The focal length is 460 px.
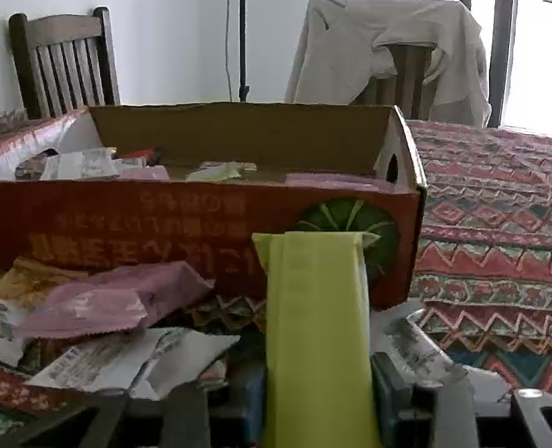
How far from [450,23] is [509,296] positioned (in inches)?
40.49

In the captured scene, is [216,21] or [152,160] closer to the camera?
[152,160]

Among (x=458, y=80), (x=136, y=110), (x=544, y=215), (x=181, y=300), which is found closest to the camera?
(x=181, y=300)

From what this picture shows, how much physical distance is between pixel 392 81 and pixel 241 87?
811 millimetres

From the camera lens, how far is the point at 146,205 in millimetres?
242

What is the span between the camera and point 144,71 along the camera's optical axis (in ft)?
5.047

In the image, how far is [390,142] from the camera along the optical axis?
1.235 ft

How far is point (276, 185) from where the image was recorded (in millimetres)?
227

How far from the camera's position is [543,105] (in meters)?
3.114

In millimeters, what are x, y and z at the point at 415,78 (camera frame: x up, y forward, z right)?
(394, 1149, 364)

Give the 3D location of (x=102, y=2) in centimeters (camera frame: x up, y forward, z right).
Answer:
(66.9, 120.6, -53.4)

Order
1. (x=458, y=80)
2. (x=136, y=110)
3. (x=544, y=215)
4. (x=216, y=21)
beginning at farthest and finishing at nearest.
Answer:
1. (x=216, y=21)
2. (x=458, y=80)
3. (x=136, y=110)
4. (x=544, y=215)

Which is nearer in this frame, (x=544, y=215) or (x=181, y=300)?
(x=181, y=300)

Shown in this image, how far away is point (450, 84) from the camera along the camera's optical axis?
1.099 meters

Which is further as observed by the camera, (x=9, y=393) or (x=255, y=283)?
(x=255, y=283)

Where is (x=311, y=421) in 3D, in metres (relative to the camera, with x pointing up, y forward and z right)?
(-0.050, 0.109, 0.008)

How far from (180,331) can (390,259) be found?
112mm

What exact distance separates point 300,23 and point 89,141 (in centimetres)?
162.9

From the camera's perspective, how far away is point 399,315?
0.704 ft

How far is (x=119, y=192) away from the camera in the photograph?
0.791ft

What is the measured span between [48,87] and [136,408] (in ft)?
3.573

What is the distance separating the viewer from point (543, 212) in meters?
0.366

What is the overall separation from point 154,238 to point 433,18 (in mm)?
1094
